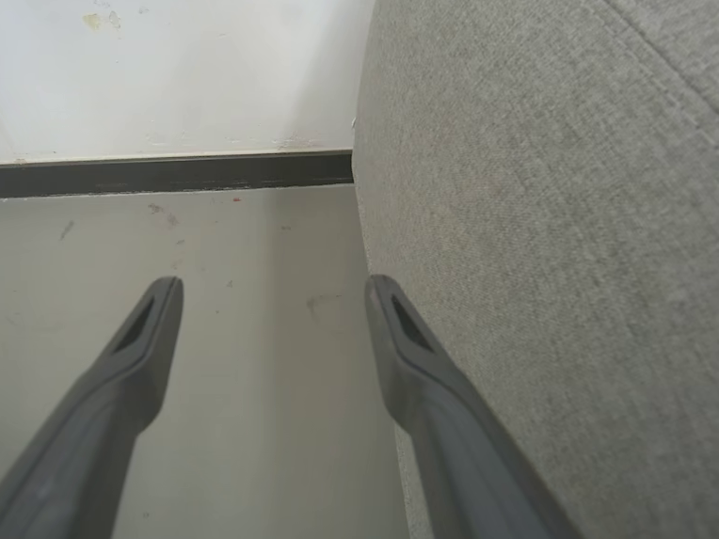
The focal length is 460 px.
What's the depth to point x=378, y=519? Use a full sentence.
From where the picture was taken, point x=378, y=519 is about 343 mm away.

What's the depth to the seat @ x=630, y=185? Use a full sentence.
From where the picture was taken, the seat @ x=630, y=185 is about 114 mm away.

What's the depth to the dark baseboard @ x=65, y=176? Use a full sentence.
From where the picture was taken, the dark baseboard @ x=65, y=176 is about 499 mm away.

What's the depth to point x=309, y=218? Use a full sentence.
From where the picture was taken, point x=309, y=218 is about 520 mm away.

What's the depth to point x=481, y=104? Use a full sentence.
From where the picture was taken, point x=481, y=104 is about 170 mm away.

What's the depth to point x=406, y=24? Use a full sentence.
From where the picture was taken, point x=406, y=24 is about 249 mm away.

